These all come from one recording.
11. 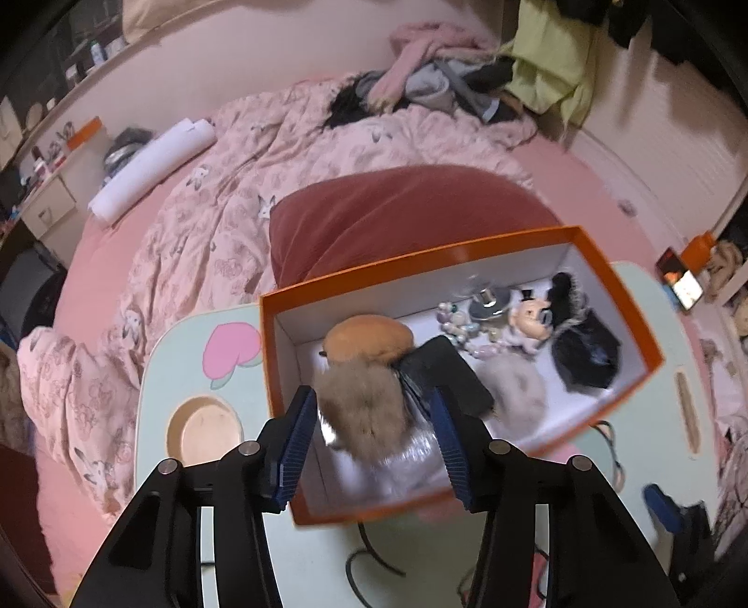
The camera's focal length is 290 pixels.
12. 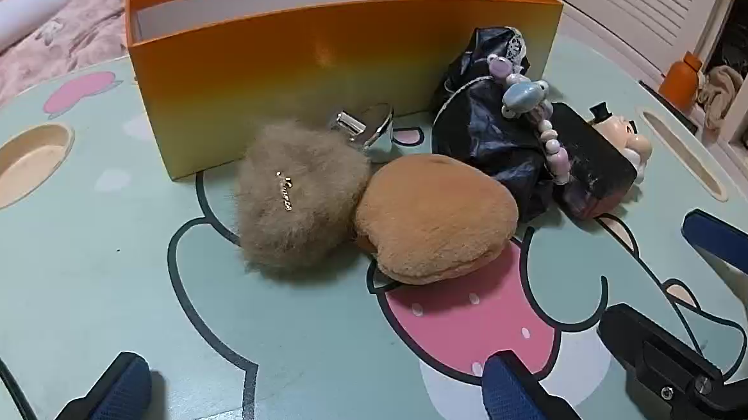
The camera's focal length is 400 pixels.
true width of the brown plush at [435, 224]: 5 cm
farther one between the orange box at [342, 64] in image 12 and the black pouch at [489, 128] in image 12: the orange box
